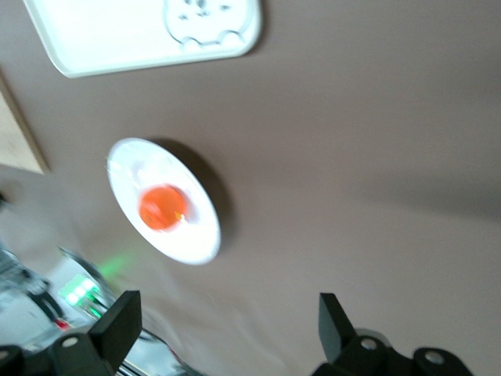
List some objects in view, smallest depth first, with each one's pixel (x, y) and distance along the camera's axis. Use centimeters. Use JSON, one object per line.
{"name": "white plate", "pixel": [81, 37], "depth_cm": 43.4}
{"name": "orange ball", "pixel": [160, 207], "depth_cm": 45.3}
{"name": "white plate", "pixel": [135, 166], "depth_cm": 48.9}
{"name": "wooden board", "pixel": [18, 149], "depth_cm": 71.3}

